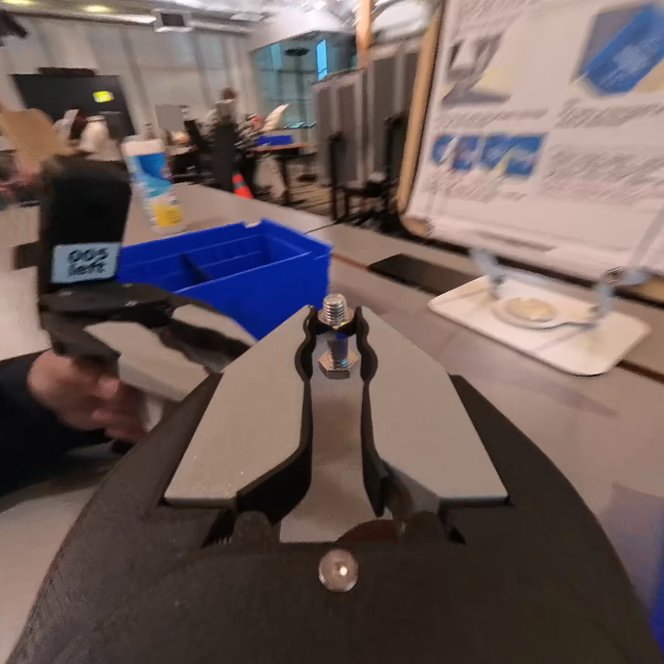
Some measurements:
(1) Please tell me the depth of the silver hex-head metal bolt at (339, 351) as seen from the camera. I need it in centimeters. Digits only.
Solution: 14.6
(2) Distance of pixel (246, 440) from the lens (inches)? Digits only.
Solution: 2.9
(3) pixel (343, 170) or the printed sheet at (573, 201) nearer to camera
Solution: printed sheet at (573, 201)
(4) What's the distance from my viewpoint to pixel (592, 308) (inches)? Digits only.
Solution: 15.9
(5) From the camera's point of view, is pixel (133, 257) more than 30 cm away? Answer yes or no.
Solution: Yes
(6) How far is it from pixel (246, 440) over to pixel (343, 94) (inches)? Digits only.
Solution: 47.6
